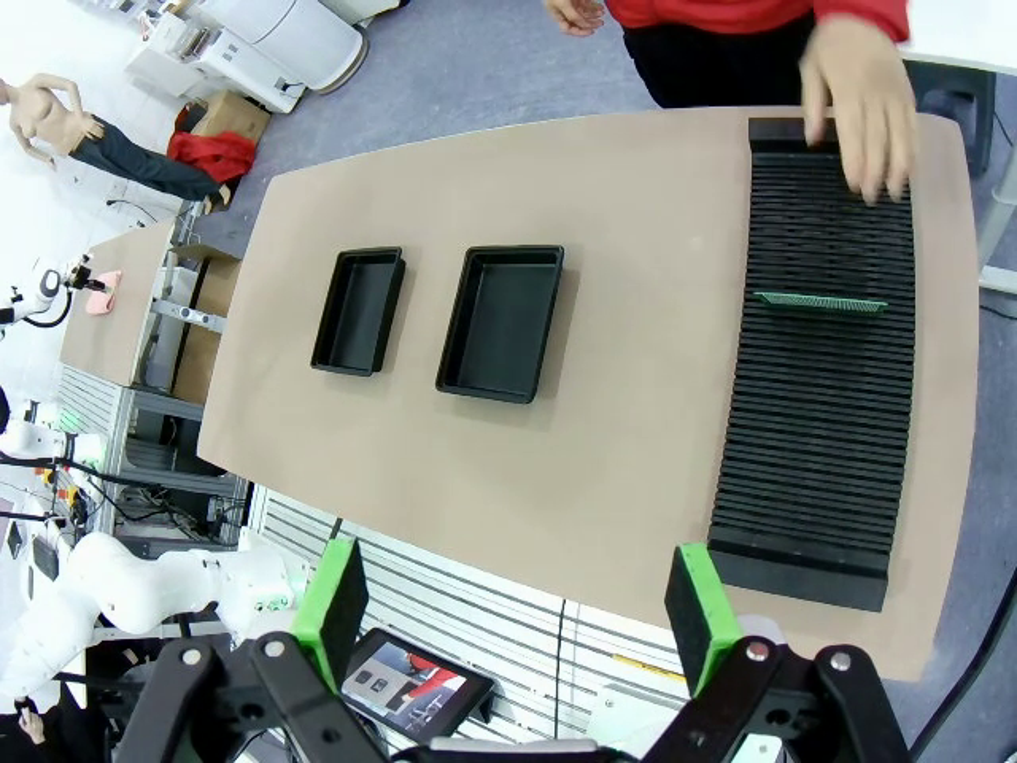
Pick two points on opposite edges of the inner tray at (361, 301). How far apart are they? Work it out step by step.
True size ≈ 18.9 cm
Edge pixels: (344, 372), (374, 248)
Size in pixels = sqrt((374 - 344)^2 + (372 - 248)^2) = 128 px
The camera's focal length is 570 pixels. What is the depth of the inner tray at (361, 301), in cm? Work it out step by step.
Distance from the camera = focal length * true size / size in pixels = 570 * 18.9 / 128 = 84.2 cm
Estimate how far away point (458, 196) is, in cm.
78.3
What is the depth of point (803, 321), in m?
0.496
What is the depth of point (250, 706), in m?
0.089
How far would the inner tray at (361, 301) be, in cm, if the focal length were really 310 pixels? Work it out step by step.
Distance from the camera = focal length * true size / size in pixels = 310 * 18.9 / 128 = 45.8 cm
